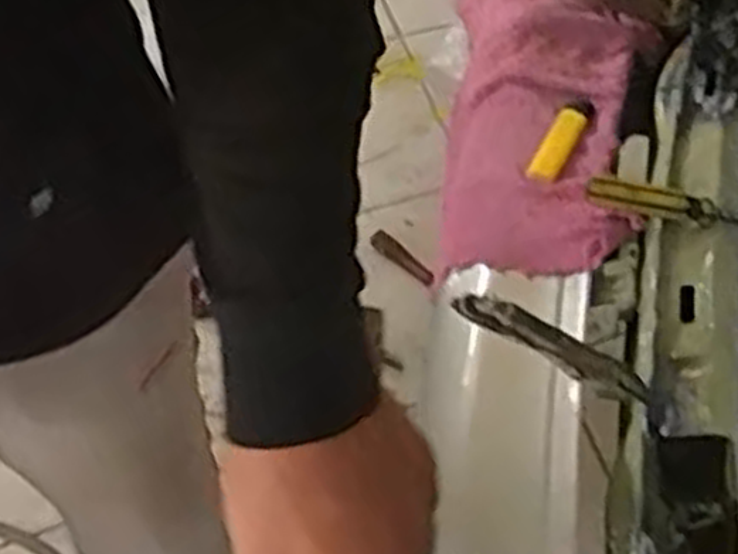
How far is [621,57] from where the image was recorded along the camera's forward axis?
2.761 ft

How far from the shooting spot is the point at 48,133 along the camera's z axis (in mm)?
509

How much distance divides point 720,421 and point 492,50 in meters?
0.405

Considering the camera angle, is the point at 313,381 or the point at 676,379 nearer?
the point at 313,381

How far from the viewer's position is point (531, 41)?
0.873 meters

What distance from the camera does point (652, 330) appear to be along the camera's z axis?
0.722m

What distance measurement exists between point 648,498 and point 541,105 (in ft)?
1.124

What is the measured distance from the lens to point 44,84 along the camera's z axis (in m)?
0.499

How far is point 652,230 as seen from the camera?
736mm

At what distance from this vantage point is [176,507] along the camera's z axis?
2.724 ft

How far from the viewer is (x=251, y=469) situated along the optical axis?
1.420ft

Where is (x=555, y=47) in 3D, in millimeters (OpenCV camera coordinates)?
(156, -191, 862)

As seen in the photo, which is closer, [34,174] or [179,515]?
[34,174]

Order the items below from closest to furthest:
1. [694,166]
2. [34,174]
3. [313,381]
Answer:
[313,381], [34,174], [694,166]

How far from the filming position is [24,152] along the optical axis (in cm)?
50.6

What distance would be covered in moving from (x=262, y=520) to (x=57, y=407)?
0.241m

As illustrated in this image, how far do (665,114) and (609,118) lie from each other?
1.73 inches

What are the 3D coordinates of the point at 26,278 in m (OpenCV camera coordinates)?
(-0.159, 0.000, 0.523)

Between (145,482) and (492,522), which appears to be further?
(145,482)

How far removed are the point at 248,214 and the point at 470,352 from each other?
331 millimetres

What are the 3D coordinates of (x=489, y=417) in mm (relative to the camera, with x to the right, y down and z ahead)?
(81, 93, 710)

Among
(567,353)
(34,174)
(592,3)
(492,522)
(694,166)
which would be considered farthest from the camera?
(592,3)

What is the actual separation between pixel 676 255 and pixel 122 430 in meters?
0.378
